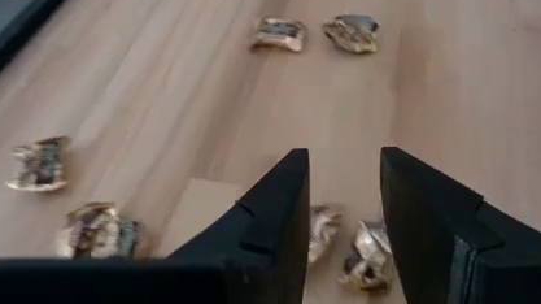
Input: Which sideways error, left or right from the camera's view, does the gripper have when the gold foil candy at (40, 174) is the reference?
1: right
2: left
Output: 1
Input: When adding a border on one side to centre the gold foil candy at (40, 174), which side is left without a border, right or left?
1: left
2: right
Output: 2
